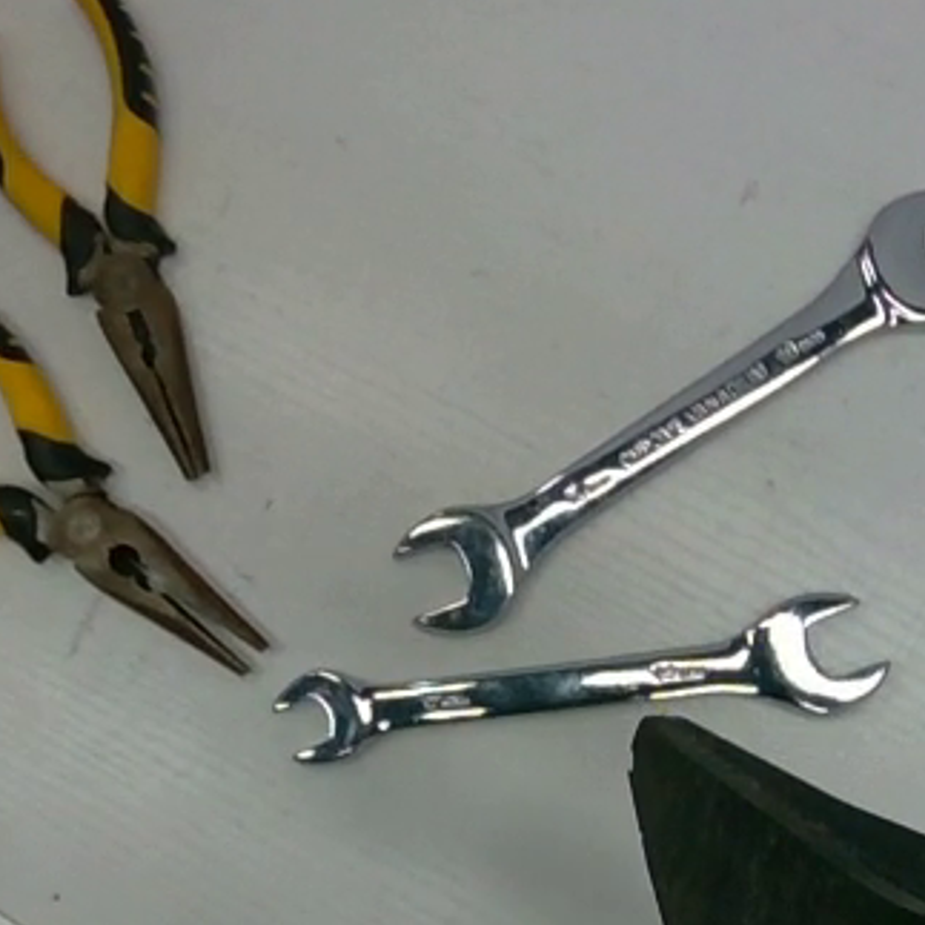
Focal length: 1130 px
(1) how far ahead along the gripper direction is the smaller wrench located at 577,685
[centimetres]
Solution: roughly 8.6 centimetres
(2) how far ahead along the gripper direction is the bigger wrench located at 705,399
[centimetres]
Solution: roughly 14.1 centimetres
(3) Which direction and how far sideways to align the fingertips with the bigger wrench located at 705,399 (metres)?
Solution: 0.105 metres to the right
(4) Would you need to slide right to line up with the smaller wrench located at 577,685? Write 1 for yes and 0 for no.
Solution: 1
